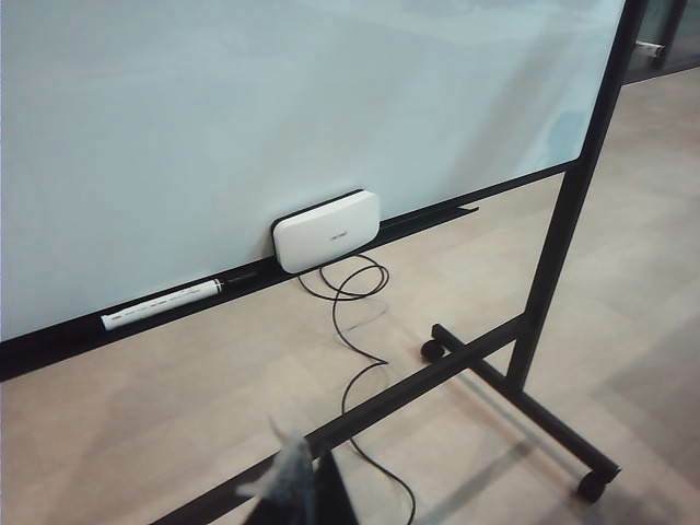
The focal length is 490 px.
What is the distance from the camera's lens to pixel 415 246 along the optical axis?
1.838 m

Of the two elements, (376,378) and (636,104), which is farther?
(636,104)

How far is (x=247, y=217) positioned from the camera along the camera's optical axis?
0.496 metres

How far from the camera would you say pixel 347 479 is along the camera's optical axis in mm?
1062

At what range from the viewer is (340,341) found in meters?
1.408

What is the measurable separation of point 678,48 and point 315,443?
13.937ft

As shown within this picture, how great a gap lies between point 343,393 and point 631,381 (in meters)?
0.760

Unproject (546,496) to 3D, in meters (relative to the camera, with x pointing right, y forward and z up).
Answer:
(0.390, 1.043, -0.485)

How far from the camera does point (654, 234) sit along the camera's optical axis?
1.961 metres

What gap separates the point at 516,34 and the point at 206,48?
382mm

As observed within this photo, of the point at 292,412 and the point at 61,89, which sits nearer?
the point at 61,89

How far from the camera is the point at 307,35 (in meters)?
0.443

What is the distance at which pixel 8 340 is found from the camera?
0.415 meters

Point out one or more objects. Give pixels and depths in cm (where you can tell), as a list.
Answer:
- black wheeled stand (515, 384): 114.5 cm
- thin black cable (337, 327)
- eraser (326, 230): 52.8 cm
- white pen (165, 304): 47.1 cm
- board (273, 108): 45.7 cm

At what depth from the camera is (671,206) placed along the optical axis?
85.44 inches

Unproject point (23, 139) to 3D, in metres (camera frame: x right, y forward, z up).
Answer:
(-0.240, 0.356, 0.089)

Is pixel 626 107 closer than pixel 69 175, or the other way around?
pixel 69 175

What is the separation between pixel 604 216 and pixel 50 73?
2.131 metres
